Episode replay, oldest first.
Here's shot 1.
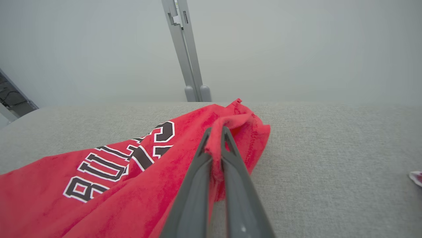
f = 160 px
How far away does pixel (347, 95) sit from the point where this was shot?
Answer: 580 mm.
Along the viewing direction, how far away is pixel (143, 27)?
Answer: 553 mm.
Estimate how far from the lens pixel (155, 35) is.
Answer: 565 mm.
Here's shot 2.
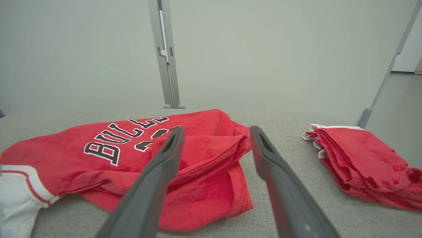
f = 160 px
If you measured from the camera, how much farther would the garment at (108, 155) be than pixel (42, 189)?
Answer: 56 mm.
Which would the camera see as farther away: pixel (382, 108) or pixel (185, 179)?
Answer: Pixel (382, 108).
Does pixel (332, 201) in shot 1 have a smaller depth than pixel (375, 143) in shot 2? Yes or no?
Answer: Yes.
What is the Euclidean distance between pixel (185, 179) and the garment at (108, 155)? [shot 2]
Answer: 132 mm.
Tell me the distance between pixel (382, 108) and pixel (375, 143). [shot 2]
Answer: 757 mm.
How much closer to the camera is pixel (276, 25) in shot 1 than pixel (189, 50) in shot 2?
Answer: 206 mm.
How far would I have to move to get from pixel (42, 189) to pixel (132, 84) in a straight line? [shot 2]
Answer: 662 mm.
